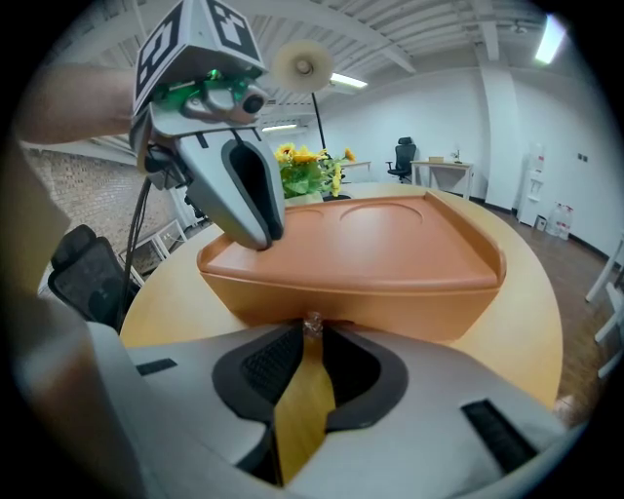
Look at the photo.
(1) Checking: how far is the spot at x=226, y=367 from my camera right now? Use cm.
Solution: 4.7 centimetres
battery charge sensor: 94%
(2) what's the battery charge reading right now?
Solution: 94%
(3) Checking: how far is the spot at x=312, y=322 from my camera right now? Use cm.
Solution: 10.3 centimetres
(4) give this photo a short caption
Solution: grippers working at a round table
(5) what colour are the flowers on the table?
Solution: yellow
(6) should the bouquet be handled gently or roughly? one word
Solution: gently
